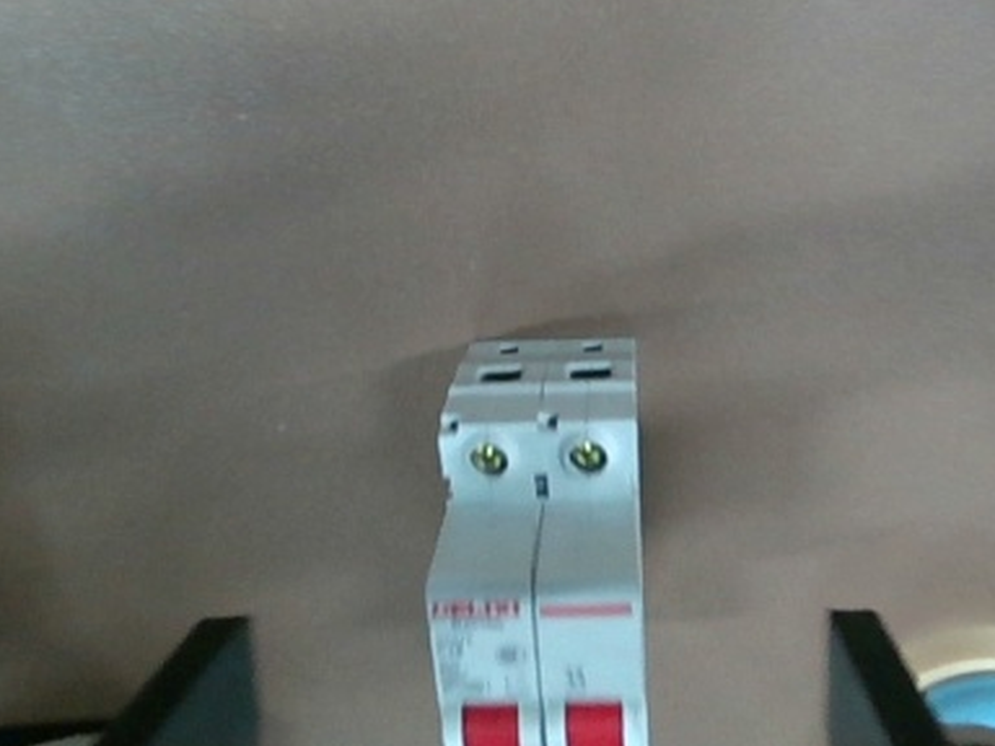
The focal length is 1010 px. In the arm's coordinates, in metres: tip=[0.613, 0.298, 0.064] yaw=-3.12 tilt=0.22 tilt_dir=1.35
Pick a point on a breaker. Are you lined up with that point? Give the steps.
Breaker: at (545, 578)
Spot straight below the gripper: (545, 609)
Offset right in the image: about -0.001 m
Offset up in the image: about 0.003 m
Image right, in the arm's axes = (cos(yaw), sin(yaw)) = (cos(-3.12), sin(-3.12)) = (-1.000, -0.022)
Image up, in the arm's axes = (-sin(yaw), cos(yaw)) = (0.022, -1.000)
Move = offset right * image right + offset up * image up = -0.001 * (-1.000, -0.022) + 0.003 * (0.022, -1.000) = (0.001, -0.003) m
New position = tip + move = (0.613, 0.298) + (0.001, -0.003) = (0.614, 0.295) m
Distance to move = sqrt(0.001^2 + (-0.003)^2) = 0.003 m
Lined up (within 0.02 m)? 0.003 < 0.02, so yes
